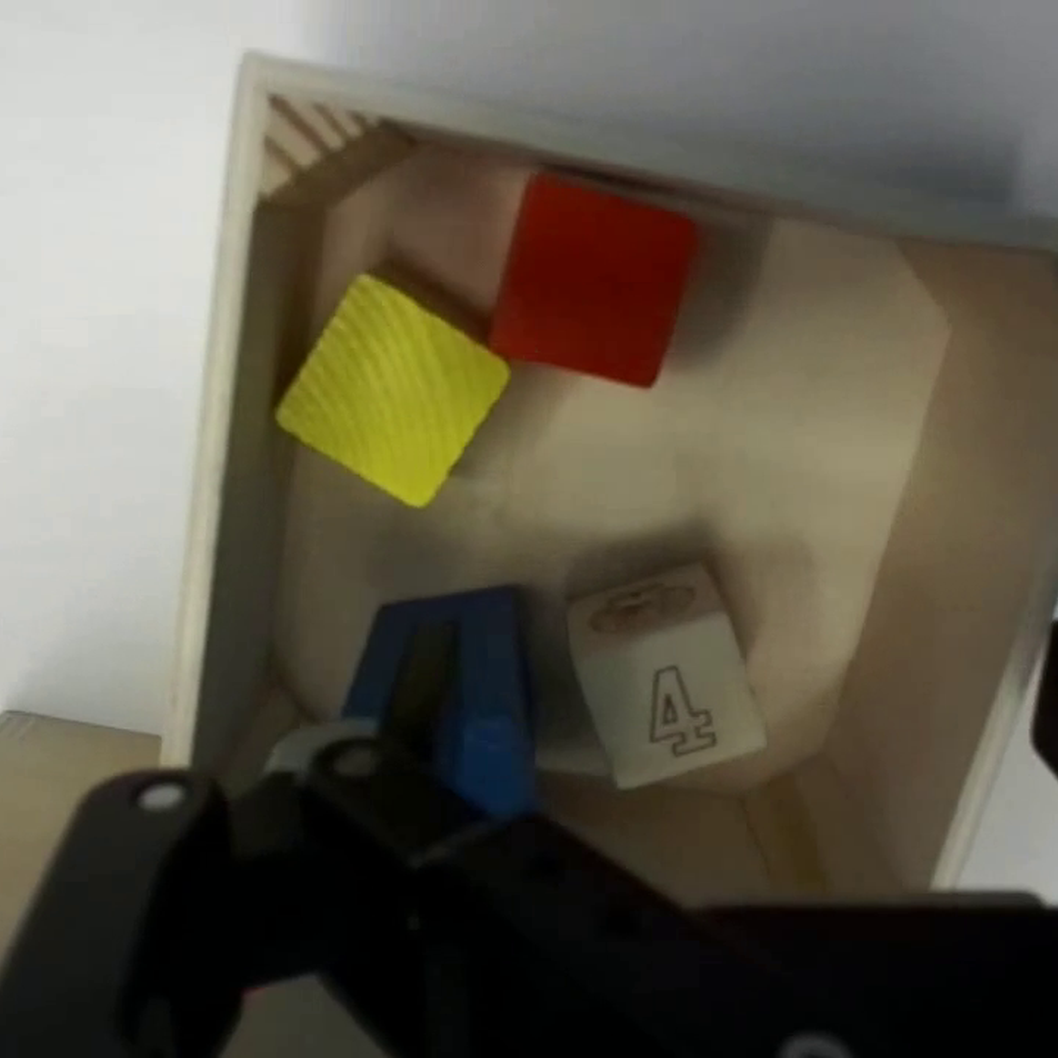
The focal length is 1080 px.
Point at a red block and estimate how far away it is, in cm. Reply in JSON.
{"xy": [603, 252], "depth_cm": 17.6}
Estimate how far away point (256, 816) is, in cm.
11.4
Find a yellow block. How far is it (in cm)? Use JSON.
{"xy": [388, 401], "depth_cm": 18.2}
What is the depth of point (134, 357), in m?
0.211
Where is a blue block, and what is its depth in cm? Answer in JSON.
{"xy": [485, 717], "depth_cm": 18.3}
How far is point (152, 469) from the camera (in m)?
0.218
